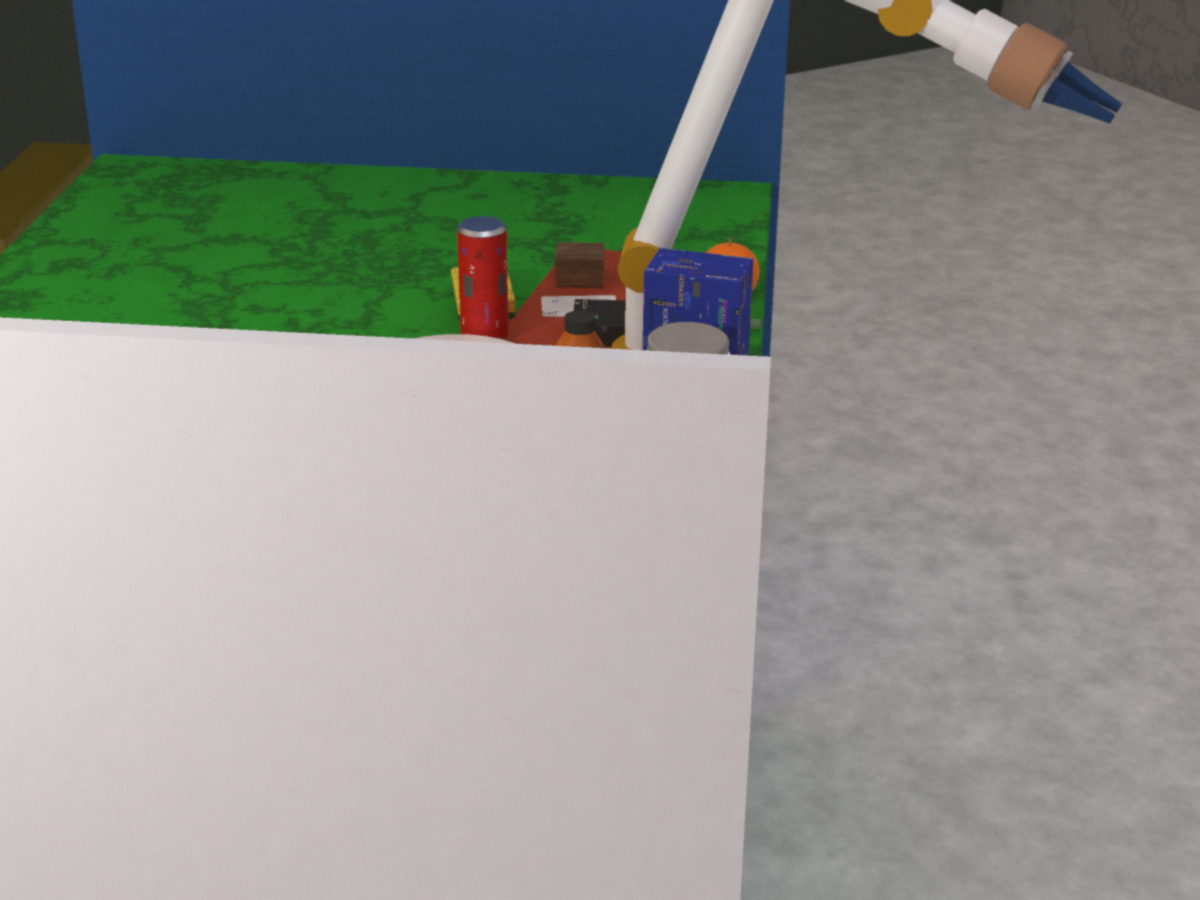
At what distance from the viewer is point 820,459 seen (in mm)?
3671

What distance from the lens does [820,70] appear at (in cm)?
589.3

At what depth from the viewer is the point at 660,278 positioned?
5.949 ft

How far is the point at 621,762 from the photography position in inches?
55.91

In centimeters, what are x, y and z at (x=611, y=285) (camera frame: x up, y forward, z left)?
(19.3, 218.5, -1.4)

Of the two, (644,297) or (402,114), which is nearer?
(644,297)

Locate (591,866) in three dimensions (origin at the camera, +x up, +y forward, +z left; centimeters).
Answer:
(-33.0, 147.3, 0.7)

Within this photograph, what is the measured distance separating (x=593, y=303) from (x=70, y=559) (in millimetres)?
833

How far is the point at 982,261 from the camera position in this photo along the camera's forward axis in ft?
14.93

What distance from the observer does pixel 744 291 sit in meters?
1.82

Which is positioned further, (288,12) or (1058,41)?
(288,12)

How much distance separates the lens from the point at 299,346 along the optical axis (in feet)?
4.19

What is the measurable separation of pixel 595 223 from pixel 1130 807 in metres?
1.20

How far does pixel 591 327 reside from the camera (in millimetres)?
1812

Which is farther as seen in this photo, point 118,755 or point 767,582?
point 767,582

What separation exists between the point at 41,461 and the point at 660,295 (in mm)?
684

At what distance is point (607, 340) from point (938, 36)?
48.4cm
